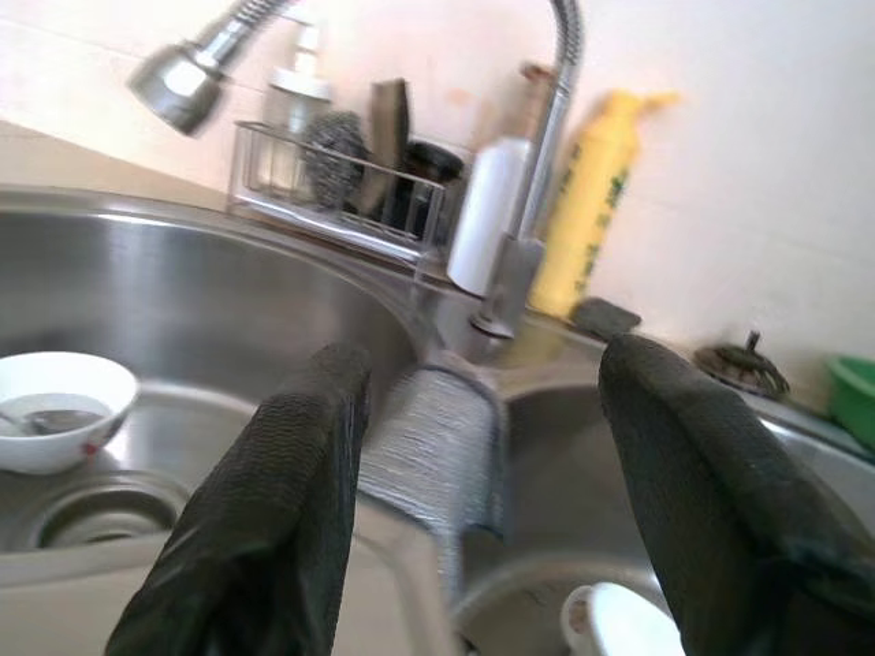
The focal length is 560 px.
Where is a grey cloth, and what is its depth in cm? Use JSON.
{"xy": [431, 444], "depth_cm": 26.1}
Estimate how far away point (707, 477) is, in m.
0.063
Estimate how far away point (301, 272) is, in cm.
47.9
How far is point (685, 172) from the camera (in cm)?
45.0
